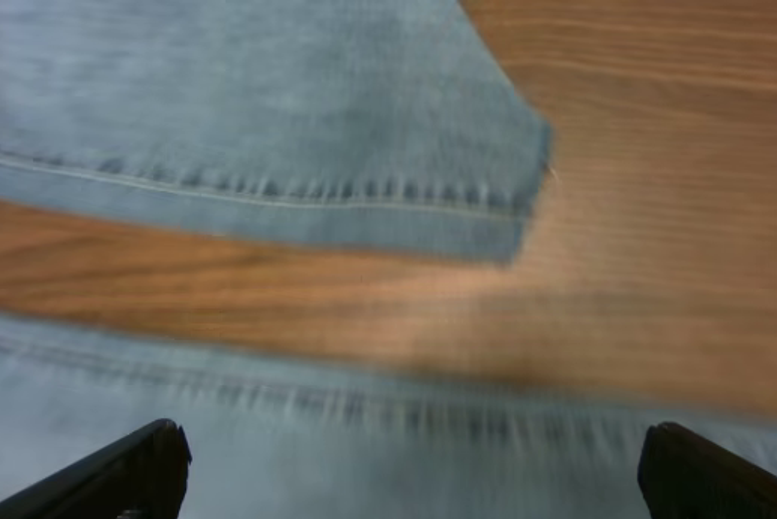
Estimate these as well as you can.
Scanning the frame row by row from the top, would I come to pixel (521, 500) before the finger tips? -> No.
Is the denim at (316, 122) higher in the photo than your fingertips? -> Yes.
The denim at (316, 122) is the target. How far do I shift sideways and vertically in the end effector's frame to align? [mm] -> Move 50 millimeters left and 36 millimeters up.
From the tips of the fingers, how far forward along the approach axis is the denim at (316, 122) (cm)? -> About 18.2 centimeters along the axis.
